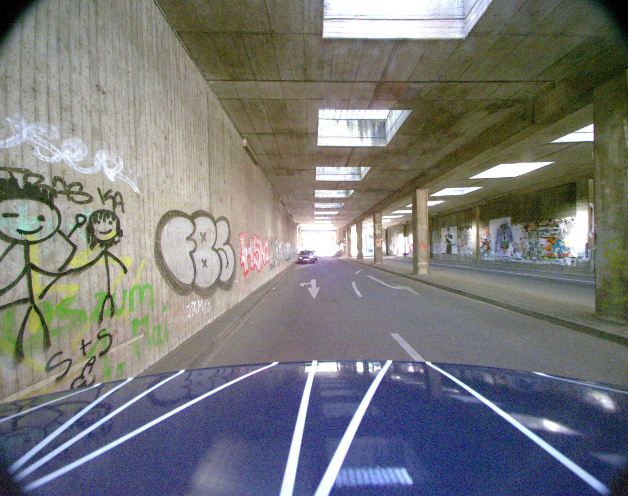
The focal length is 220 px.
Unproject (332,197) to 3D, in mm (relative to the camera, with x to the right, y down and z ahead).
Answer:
(1174, -3562, 14814)

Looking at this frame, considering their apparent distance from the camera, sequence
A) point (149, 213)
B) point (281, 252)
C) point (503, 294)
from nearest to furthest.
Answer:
1. point (149, 213)
2. point (503, 294)
3. point (281, 252)

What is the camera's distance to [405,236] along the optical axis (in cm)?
3186

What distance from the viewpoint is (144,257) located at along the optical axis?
2.80 metres

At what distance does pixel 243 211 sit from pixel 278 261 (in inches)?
275

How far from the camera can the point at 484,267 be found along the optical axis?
51.1 feet

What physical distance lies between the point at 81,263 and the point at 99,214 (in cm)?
52

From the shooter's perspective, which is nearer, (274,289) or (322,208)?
(274,289)

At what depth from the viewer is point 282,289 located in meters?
9.22

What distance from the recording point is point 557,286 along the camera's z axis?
26.7 ft

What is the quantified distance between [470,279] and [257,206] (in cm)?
994

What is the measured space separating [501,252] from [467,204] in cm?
484

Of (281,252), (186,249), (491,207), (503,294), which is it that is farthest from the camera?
(491,207)

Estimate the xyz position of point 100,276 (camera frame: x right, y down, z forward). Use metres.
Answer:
(-2.16, 0.26, 2.22)

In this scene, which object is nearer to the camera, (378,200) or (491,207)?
(378,200)

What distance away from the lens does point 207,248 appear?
14.5 feet

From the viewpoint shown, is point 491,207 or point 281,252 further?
point 491,207

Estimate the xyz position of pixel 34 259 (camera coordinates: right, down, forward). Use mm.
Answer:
(-2151, 69, 1691)

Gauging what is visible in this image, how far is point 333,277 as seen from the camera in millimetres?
12326

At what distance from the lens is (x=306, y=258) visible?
2219 cm

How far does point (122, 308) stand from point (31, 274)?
907 mm

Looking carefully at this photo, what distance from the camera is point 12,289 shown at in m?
1.57

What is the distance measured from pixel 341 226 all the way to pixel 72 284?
111 ft
